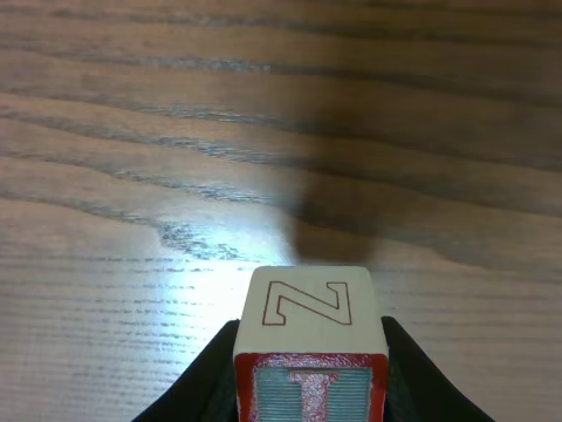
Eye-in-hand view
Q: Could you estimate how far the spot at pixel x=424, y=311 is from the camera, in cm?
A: 12.6 cm
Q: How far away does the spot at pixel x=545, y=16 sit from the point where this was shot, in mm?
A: 100 mm
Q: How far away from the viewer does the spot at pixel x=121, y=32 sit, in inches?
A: 4.6 in
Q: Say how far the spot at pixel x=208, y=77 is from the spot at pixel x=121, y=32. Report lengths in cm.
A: 2.9 cm
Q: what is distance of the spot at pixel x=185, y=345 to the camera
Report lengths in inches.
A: 5.6 in
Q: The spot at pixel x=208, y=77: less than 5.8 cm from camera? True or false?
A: false
